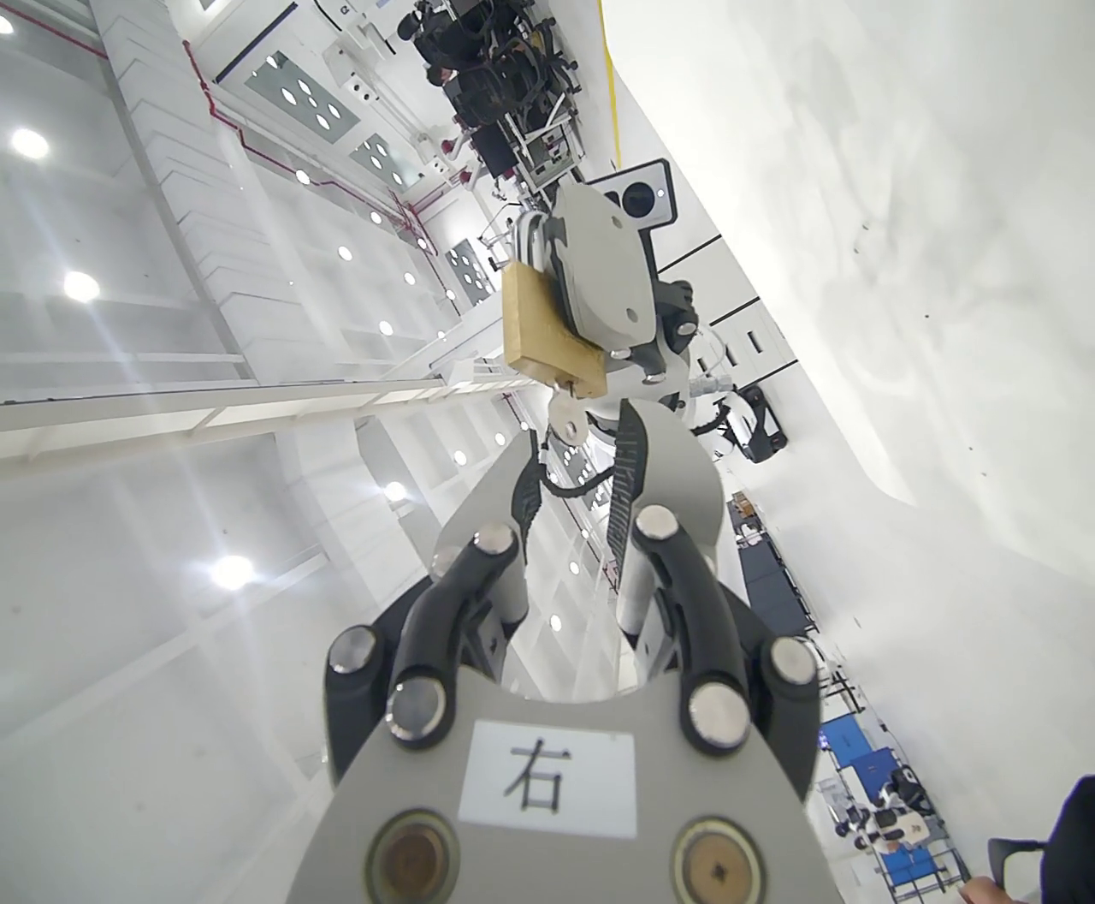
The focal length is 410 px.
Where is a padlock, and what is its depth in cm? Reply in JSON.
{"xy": [541, 329], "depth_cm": 12.1}
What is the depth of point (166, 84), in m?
3.268
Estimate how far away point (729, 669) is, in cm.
6.2
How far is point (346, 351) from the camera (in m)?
4.097
